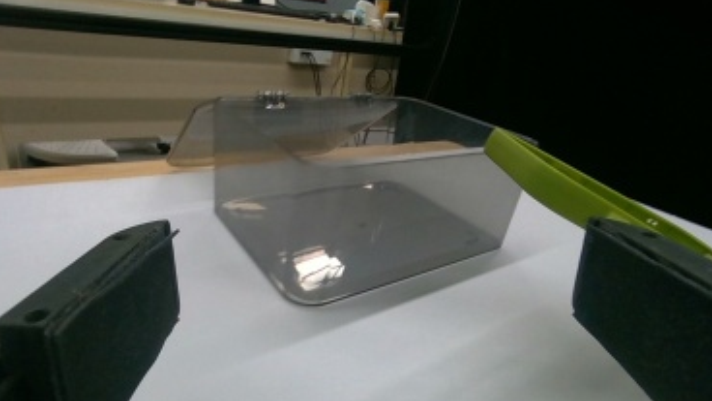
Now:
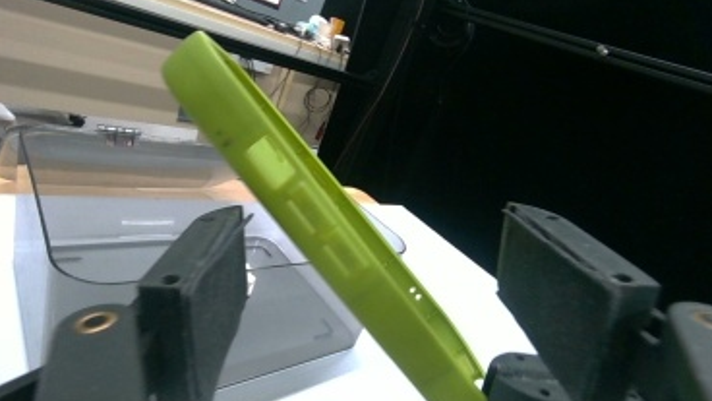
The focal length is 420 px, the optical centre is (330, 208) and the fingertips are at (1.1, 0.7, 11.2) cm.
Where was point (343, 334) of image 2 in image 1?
[487, 239]
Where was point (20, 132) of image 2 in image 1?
[214, 103]
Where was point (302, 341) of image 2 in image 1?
[457, 246]
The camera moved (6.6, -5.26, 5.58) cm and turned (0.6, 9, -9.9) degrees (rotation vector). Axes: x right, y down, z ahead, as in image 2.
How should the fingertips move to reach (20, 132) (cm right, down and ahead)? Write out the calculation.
Same point in image 1: (214, 103)
Lens distortion: small
Without the rotation = (214, 103) rotated by (-0.6, -9, 9.9) degrees = (161, 77)
Parallax in x = 161 − 20 = 141 px
Pixels from centre = 161 − 330 = -169 px
Depth = (focal length × move right − pixels from centre × move ahead) / parallax = (420 × 6.6 − (-169) × 5.58) / 141 = (2772 − (-943.02)) / 141 = 3715.02 / 141 = 26.3 cm
Right of the camera ≈ -19.6 cm
Down from the camera ≈ -4.8 cm
From the fingertips = (right, down, depth) − fingertips = (-19.6, -4.8, 26.3) − (1.1, 0.7, 11.2) = (-20.7, -5.5, 15.1) cm
Between the fingers? no
